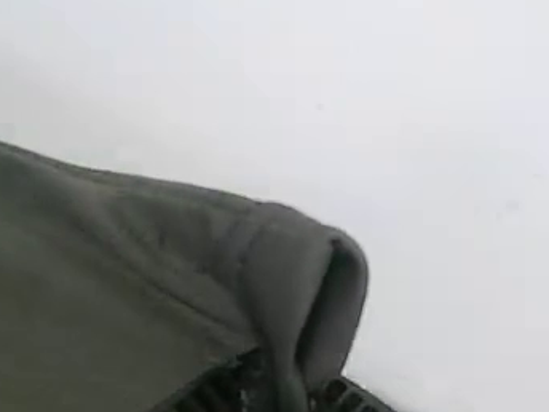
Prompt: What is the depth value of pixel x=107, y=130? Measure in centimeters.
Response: About 33.7 centimetres.

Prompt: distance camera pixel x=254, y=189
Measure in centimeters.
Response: About 32.5 centimetres.

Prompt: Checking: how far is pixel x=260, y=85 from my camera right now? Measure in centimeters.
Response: About 32.3 centimetres.

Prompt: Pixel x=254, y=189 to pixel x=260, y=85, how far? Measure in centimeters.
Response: About 4.6 centimetres.

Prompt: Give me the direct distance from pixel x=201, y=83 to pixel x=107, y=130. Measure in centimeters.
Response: About 4.9 centimetres.

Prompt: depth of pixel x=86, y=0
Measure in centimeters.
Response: About 33.9 centimetres.

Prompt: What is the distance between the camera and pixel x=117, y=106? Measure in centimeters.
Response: About 33.6 centimetres.

